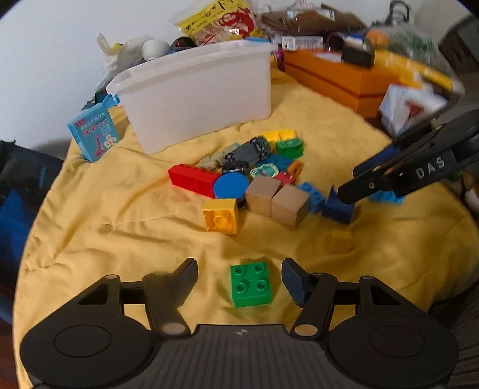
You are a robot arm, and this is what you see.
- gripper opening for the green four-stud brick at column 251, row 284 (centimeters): 3
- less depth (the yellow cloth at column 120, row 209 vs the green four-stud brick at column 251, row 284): green four-stud brick
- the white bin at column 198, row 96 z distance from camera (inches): 12
